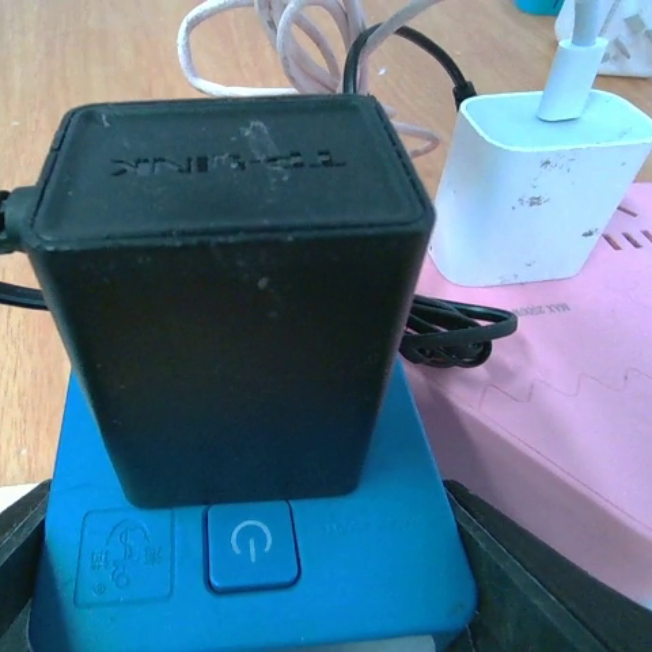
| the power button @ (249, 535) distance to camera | 7.6 cm. |
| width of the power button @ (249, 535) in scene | 1.2 cm. |
